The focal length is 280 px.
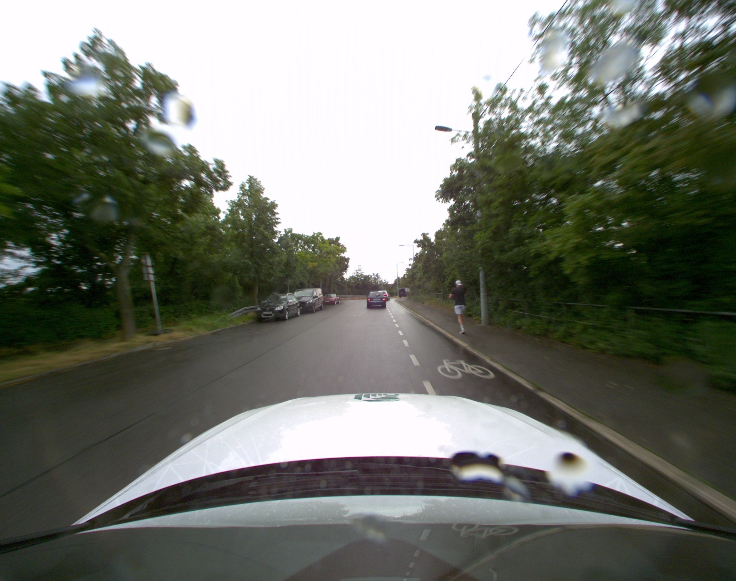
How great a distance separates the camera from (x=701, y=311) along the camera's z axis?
13.9ft

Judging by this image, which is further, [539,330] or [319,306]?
[319,306]

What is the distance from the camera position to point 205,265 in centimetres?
1628

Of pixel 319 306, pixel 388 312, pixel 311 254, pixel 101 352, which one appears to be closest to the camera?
pixel 101 352

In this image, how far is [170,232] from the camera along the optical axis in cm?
1062

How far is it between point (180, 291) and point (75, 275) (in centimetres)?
513

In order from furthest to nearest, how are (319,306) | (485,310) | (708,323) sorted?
1. (319,306)
2. (485,310)
3. (708,323)

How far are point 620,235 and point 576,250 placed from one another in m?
0.83

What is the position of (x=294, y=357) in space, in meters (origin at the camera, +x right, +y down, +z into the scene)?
(-1.91, 1.63, 6.65)

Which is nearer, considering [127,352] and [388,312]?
[127,352]

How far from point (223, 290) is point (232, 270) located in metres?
4.49

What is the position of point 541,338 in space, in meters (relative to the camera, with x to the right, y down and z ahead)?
(4.83, 1.39, 7.93)

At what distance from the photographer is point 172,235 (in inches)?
446

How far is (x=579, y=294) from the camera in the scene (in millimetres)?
6744

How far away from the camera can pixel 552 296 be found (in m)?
7.89

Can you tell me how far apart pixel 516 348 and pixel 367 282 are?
5318 centimetres

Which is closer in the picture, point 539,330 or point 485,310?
point 539,330

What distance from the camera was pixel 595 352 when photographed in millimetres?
5965

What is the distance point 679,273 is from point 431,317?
34.7ft

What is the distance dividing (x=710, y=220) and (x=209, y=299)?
79.2 ft

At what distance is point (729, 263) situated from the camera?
12.1 feet

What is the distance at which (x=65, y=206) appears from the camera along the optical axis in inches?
277

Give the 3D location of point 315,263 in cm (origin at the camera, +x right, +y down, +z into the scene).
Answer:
(-684, -301, 3269)
